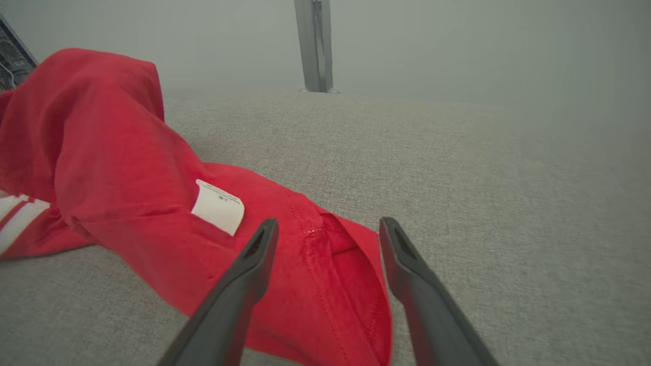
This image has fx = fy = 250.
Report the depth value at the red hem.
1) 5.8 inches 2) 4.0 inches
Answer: 1
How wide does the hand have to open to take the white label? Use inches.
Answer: 1.0 inches
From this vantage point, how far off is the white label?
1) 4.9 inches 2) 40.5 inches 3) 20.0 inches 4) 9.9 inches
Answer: 1
